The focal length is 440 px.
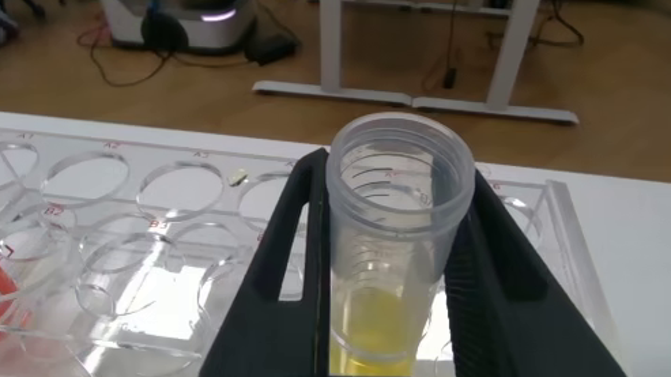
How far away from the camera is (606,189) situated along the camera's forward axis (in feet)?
0.853

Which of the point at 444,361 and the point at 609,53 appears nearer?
the point at 444,361

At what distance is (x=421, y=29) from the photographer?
2.131 metres

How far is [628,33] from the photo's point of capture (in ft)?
6.977

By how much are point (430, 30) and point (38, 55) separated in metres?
1.744

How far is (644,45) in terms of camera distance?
202.6 cm

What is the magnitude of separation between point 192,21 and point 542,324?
6.387ft

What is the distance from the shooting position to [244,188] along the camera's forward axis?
162mm

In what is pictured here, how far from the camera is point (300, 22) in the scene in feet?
7.080

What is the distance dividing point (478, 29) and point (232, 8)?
1.170 m

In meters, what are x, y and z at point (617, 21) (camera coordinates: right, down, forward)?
(1.470, -0.873, 2.238)

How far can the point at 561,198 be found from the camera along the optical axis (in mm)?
151

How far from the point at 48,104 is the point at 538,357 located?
190.9 centimetres

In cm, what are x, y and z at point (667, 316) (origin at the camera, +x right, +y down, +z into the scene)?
(15.4, 6.0, 19.9)

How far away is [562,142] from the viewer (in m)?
1.470

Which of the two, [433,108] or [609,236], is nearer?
[609,236]

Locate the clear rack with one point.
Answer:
[121, 276]

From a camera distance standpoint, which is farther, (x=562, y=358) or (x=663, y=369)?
(x=663, y=369)
